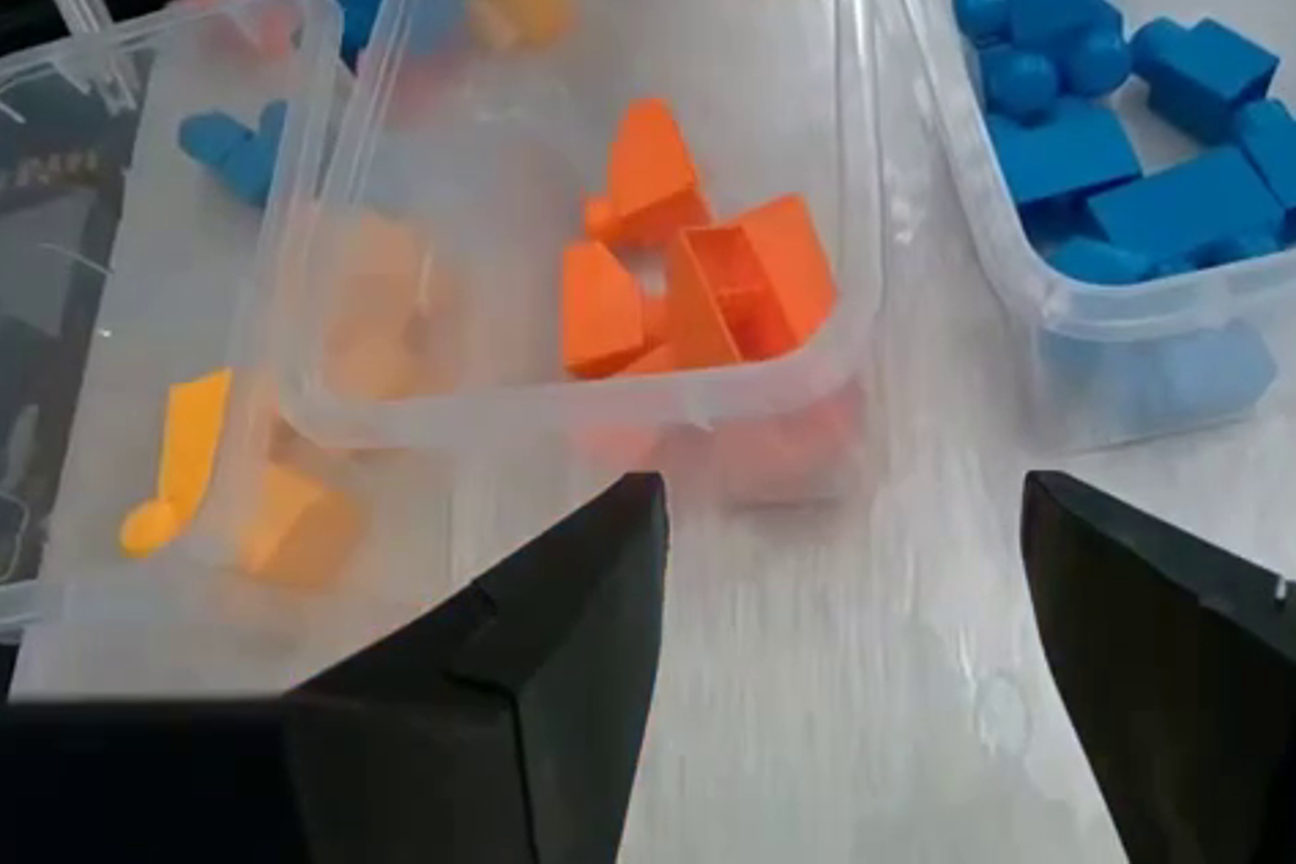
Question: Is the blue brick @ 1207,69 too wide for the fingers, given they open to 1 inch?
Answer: yes

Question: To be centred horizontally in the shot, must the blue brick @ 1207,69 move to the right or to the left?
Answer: left

